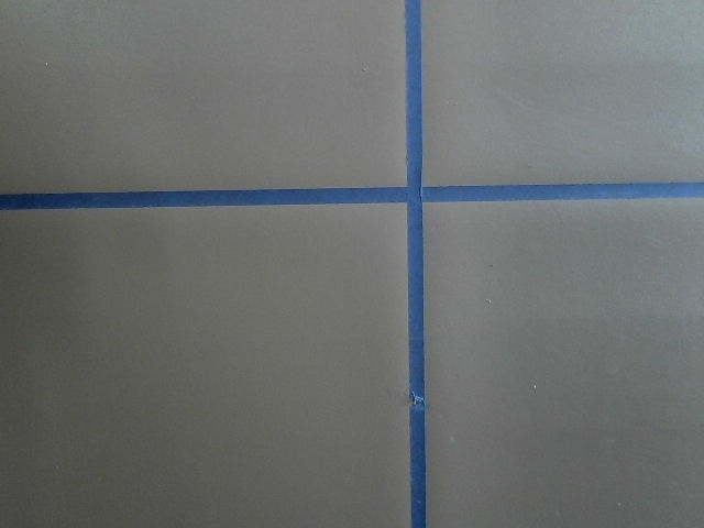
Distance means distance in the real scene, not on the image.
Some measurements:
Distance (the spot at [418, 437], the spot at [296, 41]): 269 millimeters
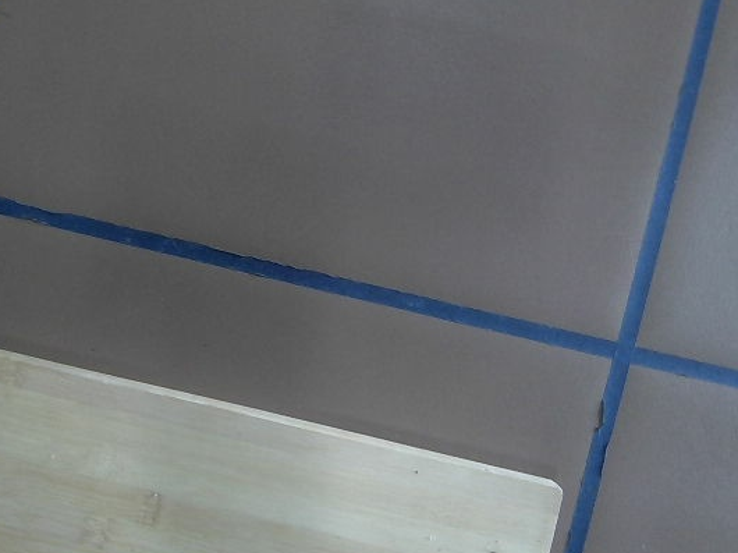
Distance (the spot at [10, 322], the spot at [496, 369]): 282 millimeters
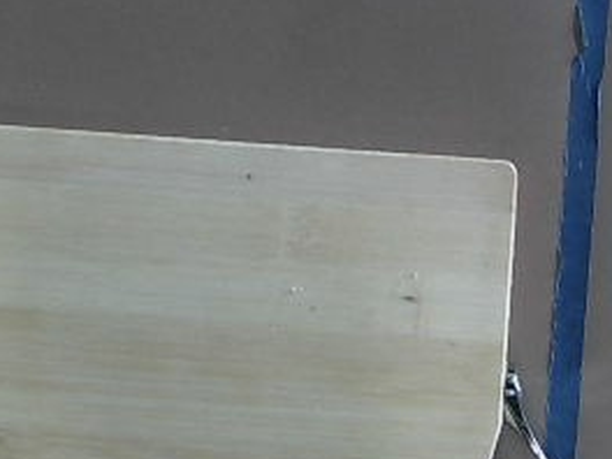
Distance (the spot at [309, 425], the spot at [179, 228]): 72 millimeters
